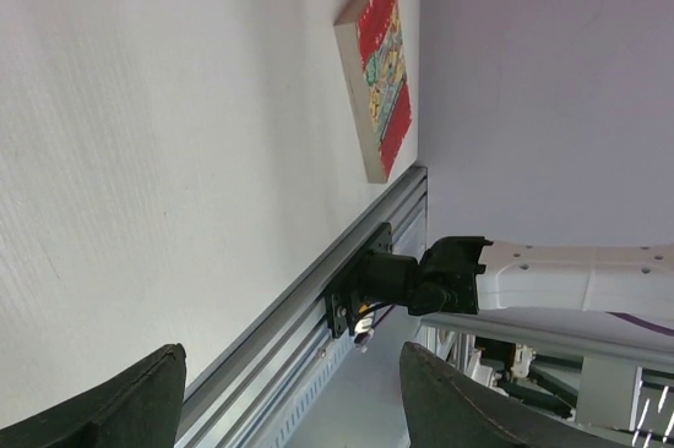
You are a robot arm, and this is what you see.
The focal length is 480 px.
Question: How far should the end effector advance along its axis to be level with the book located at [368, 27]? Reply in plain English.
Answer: I'd say 16.8 inches.

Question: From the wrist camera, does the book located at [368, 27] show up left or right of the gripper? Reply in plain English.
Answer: Pretty sure it's right.

